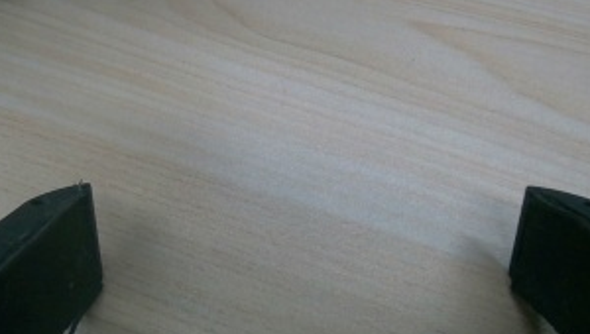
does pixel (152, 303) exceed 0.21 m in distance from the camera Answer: no
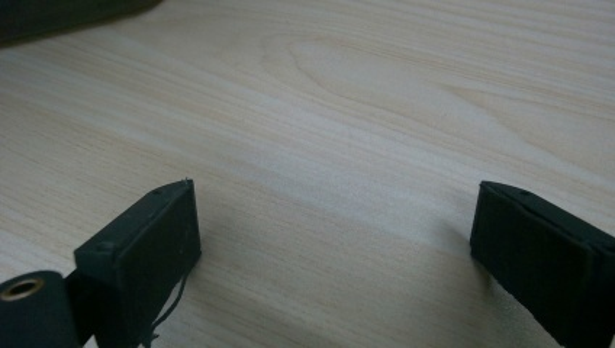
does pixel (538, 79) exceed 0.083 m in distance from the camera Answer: yes
